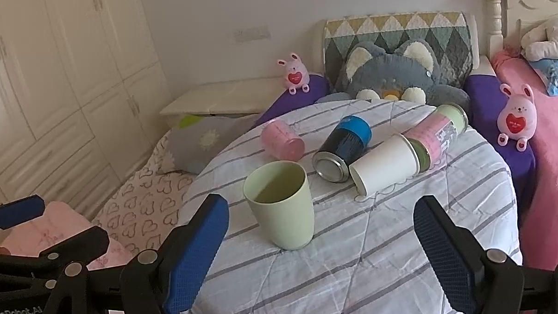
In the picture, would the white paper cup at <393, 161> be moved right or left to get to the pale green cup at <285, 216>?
left

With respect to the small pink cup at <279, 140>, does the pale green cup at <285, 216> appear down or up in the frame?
down

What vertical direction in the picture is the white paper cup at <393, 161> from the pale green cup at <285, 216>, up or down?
up

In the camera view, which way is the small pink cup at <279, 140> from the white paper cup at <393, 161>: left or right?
left

